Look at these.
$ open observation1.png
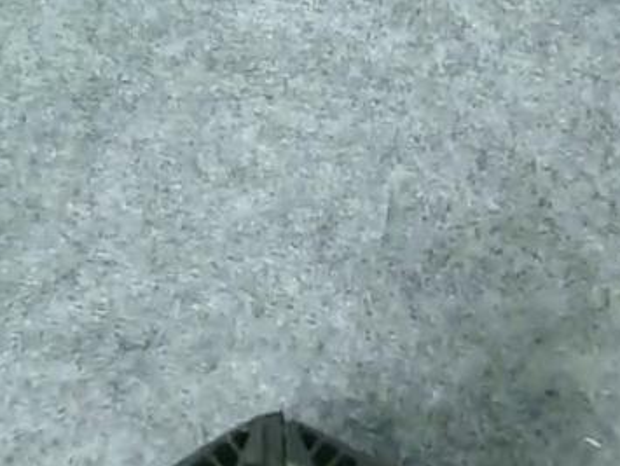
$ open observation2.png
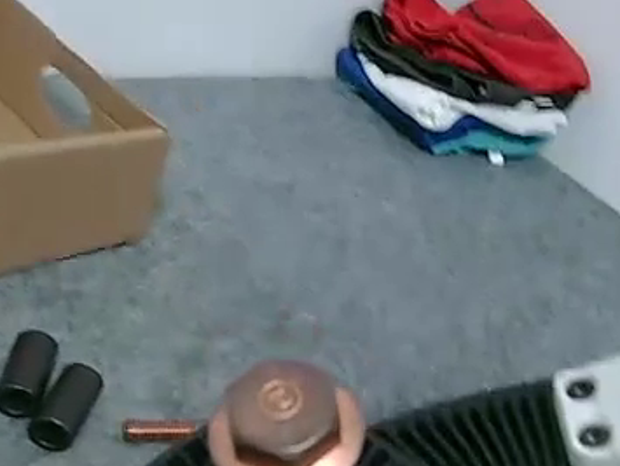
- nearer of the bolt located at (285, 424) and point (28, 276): bolt located at (285, 424)
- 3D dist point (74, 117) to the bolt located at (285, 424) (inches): 17.5
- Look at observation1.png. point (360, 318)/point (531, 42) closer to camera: point (360, 318)
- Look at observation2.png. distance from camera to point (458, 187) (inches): 25.0
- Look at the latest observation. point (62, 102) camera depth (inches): 20.7
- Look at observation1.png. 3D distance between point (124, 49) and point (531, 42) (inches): 4.4
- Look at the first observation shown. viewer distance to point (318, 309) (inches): 7.2
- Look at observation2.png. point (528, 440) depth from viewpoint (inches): 5.6
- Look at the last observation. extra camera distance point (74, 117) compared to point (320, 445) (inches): 16.0
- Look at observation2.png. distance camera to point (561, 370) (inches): 18.5
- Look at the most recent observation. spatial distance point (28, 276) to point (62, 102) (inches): 7.1
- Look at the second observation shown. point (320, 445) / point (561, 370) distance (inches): 15.6
